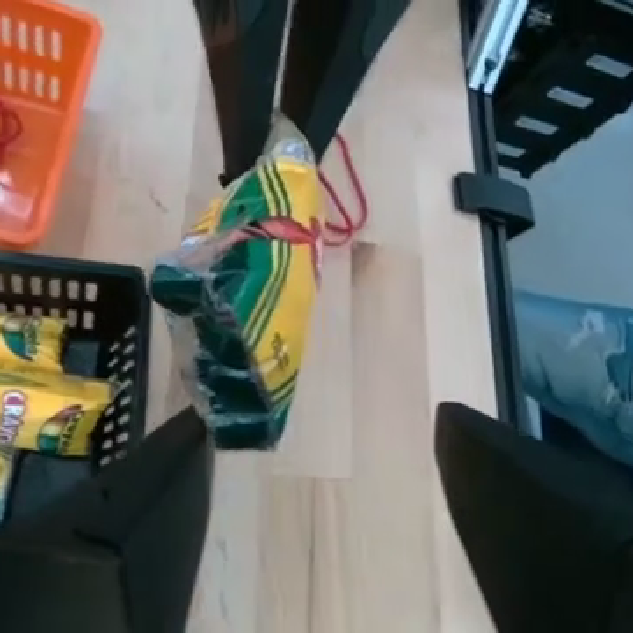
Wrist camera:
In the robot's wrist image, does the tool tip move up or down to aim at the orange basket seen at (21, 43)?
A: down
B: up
B
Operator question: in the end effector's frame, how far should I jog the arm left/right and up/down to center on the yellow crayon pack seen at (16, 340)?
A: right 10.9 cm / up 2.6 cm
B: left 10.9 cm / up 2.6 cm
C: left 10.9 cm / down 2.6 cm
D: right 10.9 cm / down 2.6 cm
C
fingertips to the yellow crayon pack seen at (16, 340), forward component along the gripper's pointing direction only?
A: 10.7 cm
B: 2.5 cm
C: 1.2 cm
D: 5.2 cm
A
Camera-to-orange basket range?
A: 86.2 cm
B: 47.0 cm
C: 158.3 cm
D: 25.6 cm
D
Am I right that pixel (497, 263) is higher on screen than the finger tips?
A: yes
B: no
A
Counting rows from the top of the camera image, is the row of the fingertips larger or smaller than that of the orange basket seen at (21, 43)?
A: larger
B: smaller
A
